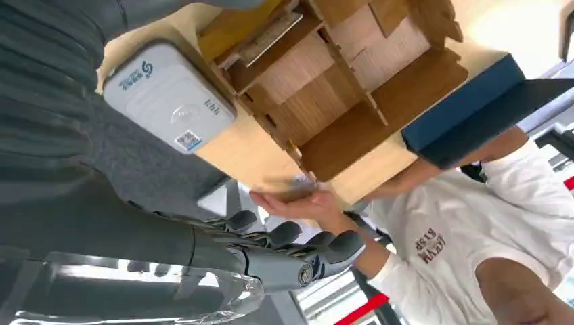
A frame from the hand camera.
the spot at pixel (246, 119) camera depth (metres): 0.39
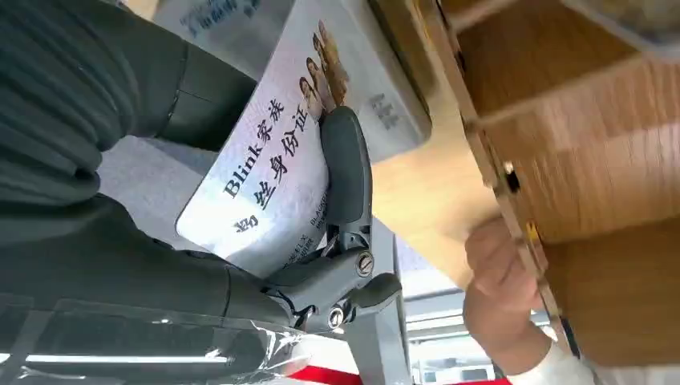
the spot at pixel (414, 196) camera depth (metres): 0.29
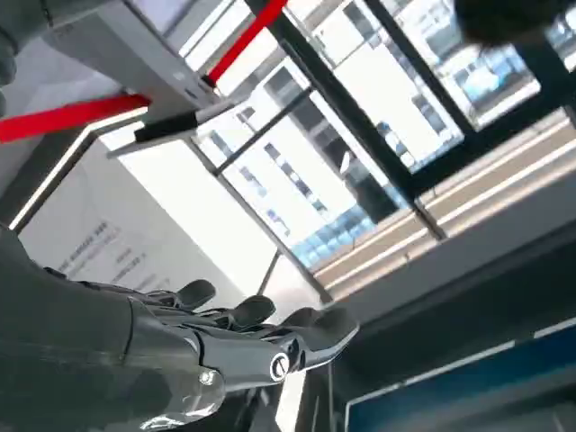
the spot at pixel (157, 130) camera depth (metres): 1.07
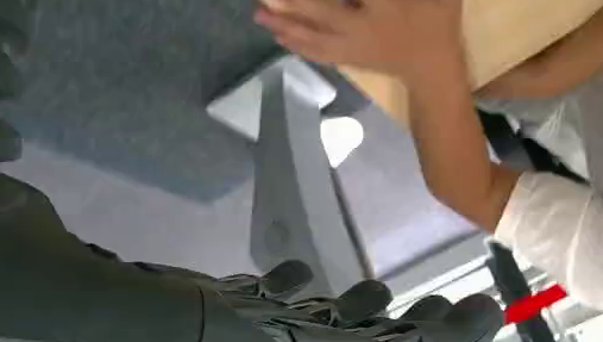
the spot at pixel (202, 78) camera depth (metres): 1.51
